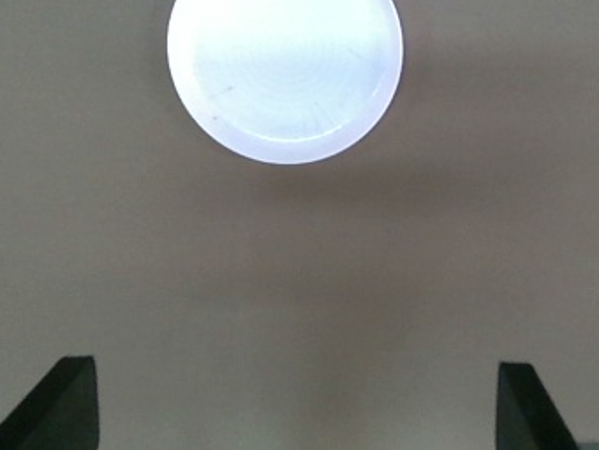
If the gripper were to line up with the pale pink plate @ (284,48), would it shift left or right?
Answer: Left.
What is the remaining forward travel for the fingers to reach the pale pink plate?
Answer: About 401 millimetres.
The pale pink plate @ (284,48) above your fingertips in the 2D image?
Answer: Yes.
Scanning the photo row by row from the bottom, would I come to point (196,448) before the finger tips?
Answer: Yes.
